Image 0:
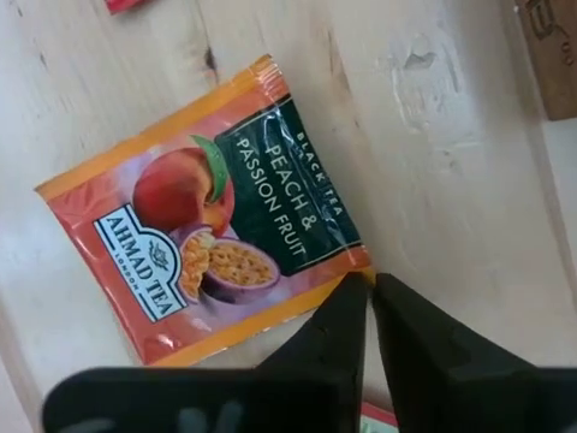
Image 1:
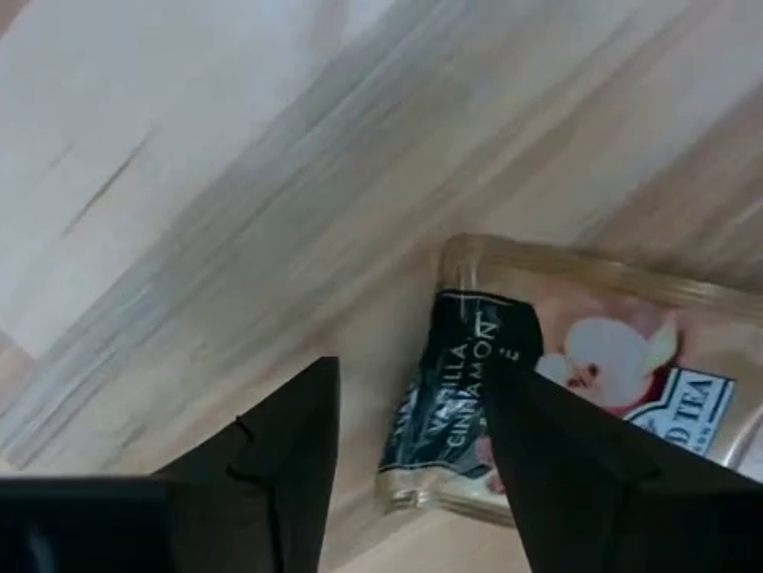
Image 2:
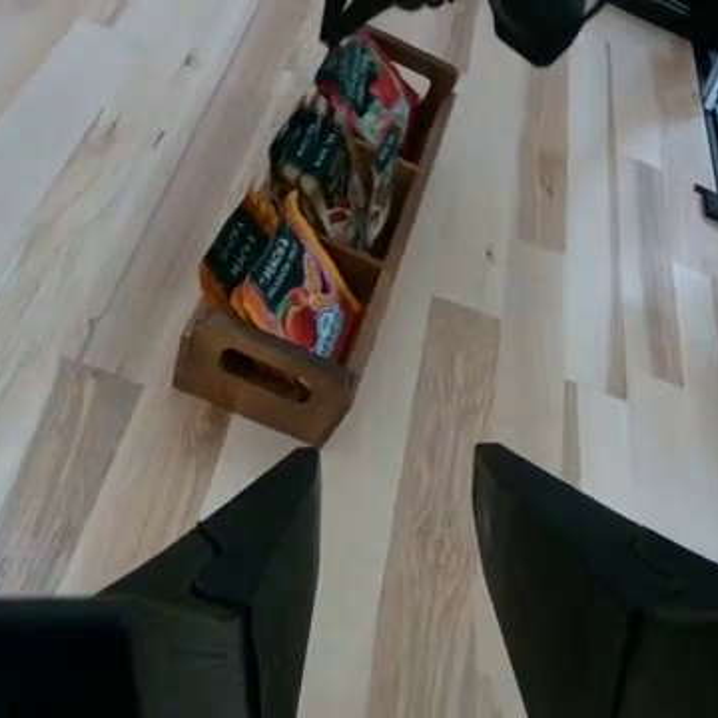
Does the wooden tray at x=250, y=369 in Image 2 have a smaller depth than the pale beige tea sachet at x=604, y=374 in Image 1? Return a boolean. False
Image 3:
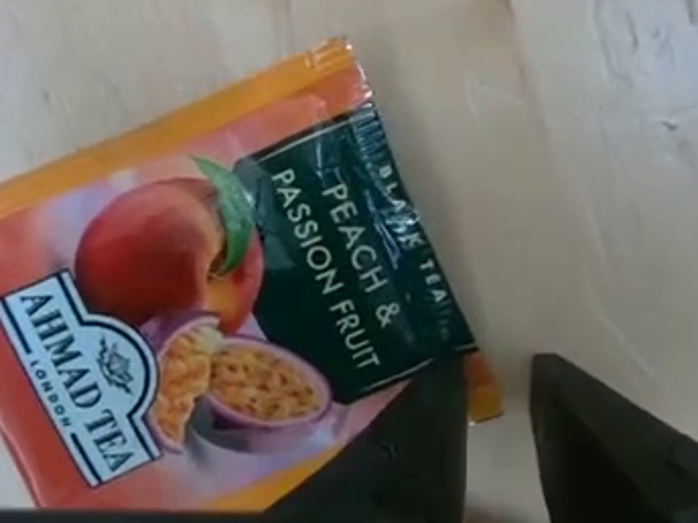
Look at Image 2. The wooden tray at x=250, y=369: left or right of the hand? left
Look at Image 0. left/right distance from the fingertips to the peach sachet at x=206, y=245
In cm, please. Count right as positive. -4.3
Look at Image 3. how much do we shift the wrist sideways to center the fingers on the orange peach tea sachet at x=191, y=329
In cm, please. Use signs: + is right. -4.7
